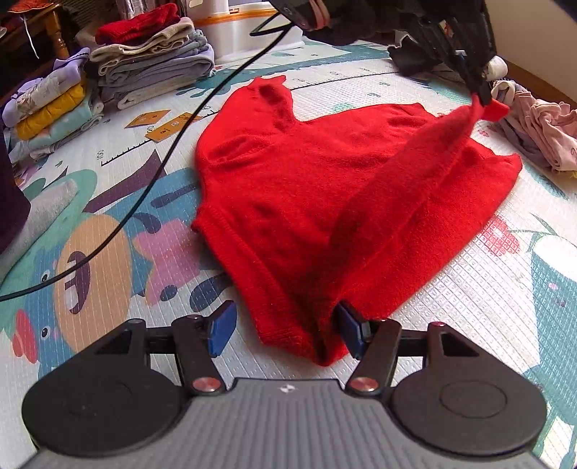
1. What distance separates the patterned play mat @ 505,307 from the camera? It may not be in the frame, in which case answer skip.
0.158 m
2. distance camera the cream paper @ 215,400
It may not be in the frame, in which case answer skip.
skip
